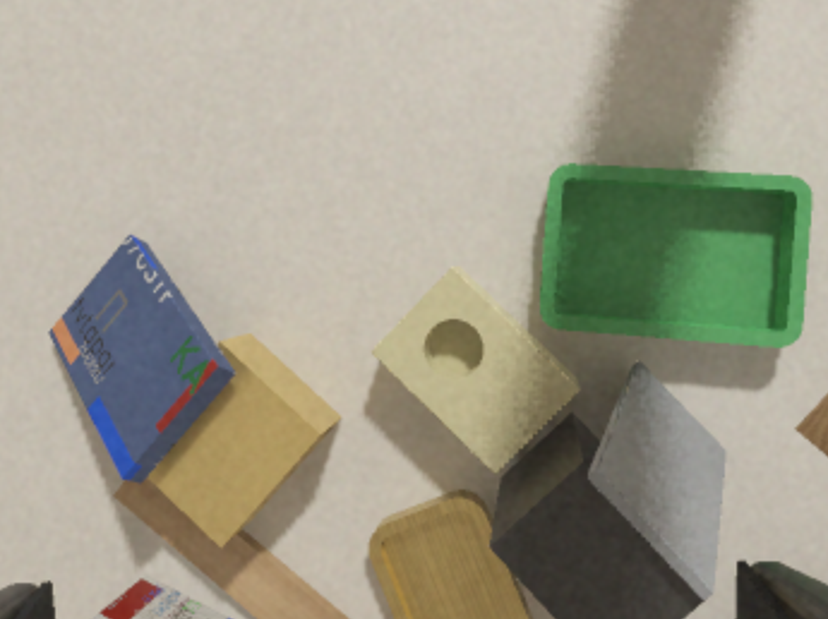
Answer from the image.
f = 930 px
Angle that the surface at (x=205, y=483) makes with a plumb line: 90°
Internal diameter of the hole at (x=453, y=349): 22 millimetres
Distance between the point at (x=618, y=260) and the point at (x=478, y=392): 77 millimetres
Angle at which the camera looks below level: 82°
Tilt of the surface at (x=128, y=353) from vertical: 57°
